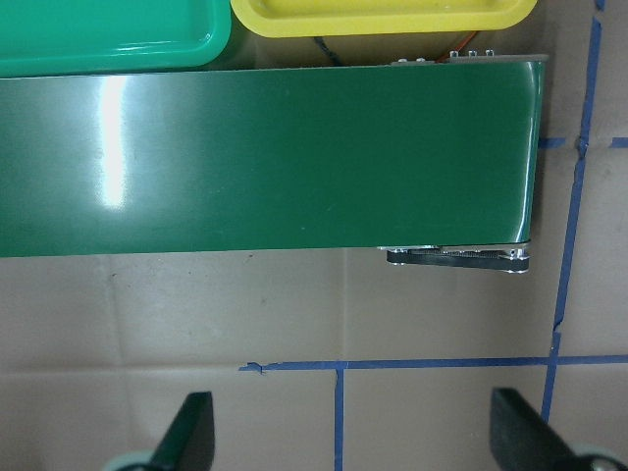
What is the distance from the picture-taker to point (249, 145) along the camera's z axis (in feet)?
1.217

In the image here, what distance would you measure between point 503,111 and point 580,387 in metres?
0.351

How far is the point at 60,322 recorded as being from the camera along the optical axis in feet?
1.613

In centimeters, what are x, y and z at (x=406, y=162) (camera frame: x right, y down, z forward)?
(7.2, -5.8, 37.6)

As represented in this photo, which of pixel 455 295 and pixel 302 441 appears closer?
pixel 455 295

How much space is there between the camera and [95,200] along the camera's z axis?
38.0 cm

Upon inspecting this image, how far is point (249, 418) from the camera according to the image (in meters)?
0.526

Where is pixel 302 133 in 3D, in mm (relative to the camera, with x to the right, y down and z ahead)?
(-14, -80, 369)

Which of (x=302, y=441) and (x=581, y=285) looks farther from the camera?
(x=302, y=441)

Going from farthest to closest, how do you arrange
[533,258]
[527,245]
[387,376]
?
[387,376] > [533,258] > [527,245]

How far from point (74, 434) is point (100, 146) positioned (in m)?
0.365

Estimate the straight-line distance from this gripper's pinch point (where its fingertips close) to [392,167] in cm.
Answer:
25.1

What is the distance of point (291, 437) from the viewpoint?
53.3cm

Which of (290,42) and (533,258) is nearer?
(290,42)

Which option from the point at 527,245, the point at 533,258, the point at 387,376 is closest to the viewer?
the point at 527,245

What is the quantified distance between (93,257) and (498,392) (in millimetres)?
442

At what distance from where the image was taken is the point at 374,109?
0.365 metres

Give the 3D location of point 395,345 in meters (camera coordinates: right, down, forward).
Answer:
(0.084, 0.126, 0.503)

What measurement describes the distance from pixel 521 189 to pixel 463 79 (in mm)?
104

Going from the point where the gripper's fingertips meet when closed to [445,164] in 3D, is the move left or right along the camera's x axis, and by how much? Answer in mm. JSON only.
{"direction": "right", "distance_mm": 94}

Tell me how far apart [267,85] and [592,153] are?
326 millimetres

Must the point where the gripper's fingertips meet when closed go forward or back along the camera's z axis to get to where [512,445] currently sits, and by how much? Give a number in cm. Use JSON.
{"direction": "back", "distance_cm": 3.0}

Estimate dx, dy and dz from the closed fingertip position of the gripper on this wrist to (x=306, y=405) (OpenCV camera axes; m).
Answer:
(-0.026, 0.140, 0.363)

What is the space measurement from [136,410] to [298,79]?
1.358ft

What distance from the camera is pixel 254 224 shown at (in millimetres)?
388

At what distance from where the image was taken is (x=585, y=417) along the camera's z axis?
0.531 meters

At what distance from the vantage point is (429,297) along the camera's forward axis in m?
0.488
